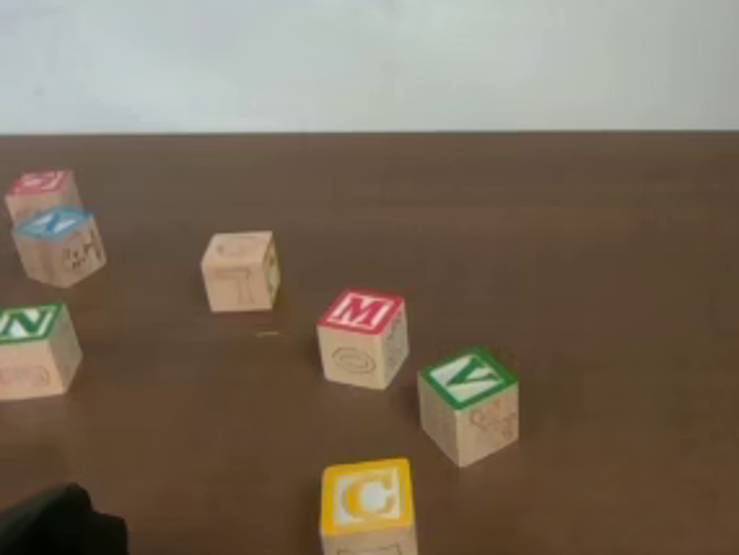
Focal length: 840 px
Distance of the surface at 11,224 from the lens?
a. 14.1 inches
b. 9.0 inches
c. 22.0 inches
c
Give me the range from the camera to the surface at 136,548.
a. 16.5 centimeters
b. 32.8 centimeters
b
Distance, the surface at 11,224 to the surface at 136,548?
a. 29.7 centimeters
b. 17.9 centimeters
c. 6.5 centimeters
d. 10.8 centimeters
a
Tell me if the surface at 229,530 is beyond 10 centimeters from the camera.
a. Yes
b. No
a
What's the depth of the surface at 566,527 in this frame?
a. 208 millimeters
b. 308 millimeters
b
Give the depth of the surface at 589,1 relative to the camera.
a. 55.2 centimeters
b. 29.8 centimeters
a
